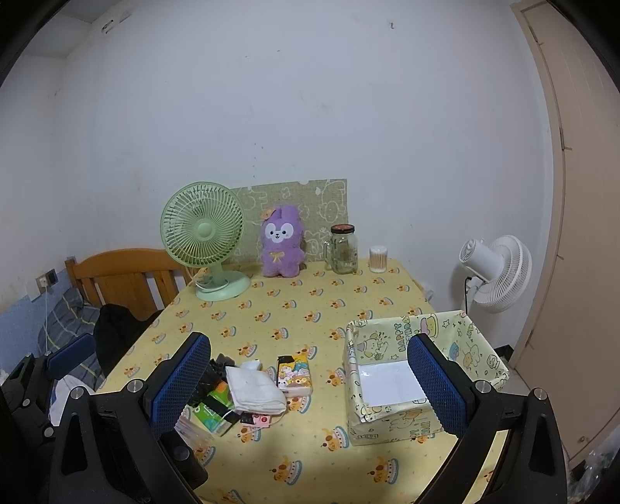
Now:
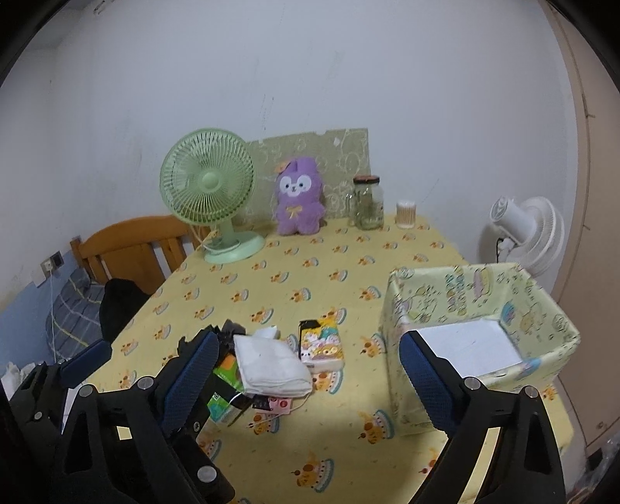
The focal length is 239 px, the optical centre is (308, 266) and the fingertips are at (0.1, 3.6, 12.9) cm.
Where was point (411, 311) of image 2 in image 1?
[366, 351]
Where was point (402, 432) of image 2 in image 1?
[355, 443]
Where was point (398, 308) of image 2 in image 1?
[349, 351]
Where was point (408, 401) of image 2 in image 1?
[355, 420]
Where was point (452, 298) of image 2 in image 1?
[401, 341]
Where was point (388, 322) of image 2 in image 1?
[346, 360]
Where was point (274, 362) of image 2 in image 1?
[257, 388]
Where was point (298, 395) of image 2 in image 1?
[275, 413]
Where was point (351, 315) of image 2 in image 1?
[321, 352]
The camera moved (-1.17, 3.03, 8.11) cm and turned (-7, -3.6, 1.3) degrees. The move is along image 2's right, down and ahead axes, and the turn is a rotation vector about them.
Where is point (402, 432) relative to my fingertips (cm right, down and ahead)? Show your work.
In image 1: (355, 443)
Lens distortion: too large to triangulate
Depth: about 17.6 cm
Right of the camera: about 9.1 cm
Down from the camera: about 15.9 cm
Offset = (right, down, depth) - fingertips = (9.1, 15.9, 17.6) - (0.1, 3.6, 12.9) = (9.0, 12.3, 4.7) cm
Between the fingers? no
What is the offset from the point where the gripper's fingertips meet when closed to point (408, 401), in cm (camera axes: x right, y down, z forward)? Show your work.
In image 1: (355, 420)
Lens distortion: too large to triangulate
Depth: about 15.2 cm
Right of the camera: about 7.8 cm
Down from the camera: about 10.5 cm
Offset = (right, down, depth) - fingertips = (7.8, 10.5, 15.2) - (0.1, 3.6, 12.9) = (7.7, 6.9, 2.3) cm
Between the fingers? no
